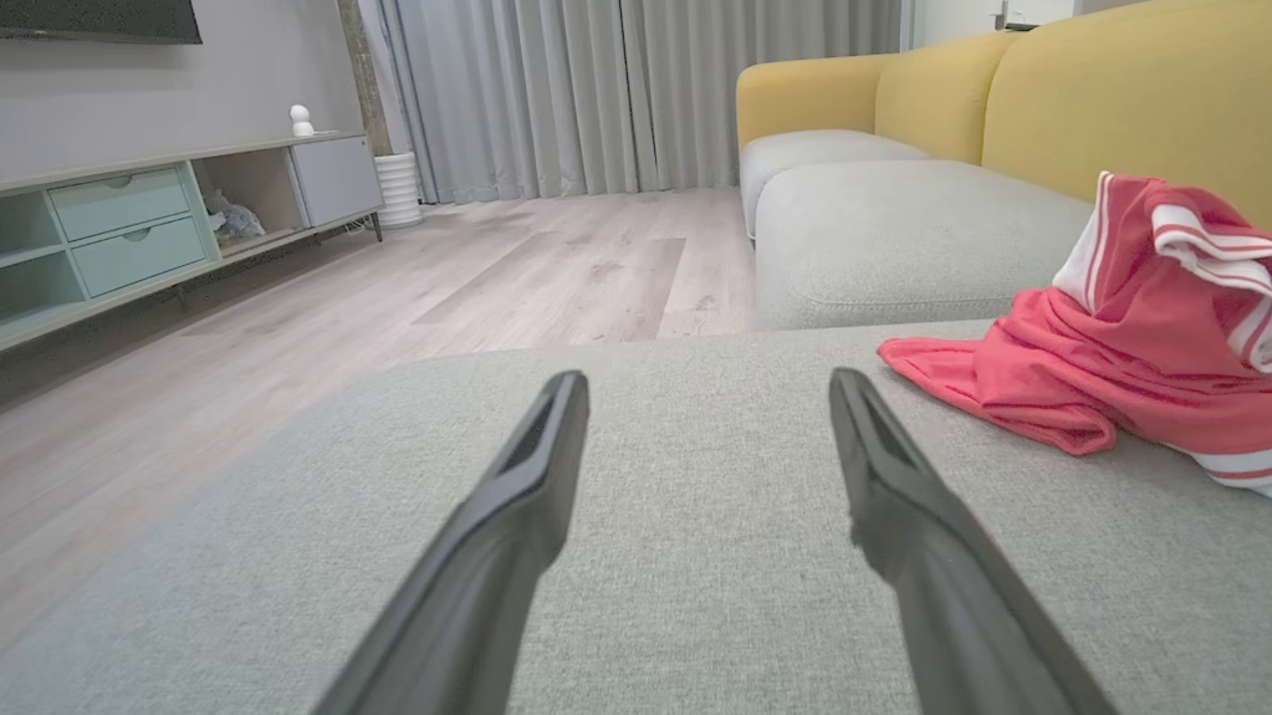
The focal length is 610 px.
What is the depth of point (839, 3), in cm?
338.8
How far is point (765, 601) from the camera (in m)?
0.225
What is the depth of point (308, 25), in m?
2.846
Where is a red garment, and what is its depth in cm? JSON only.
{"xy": [1176, 351], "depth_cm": 25.4}
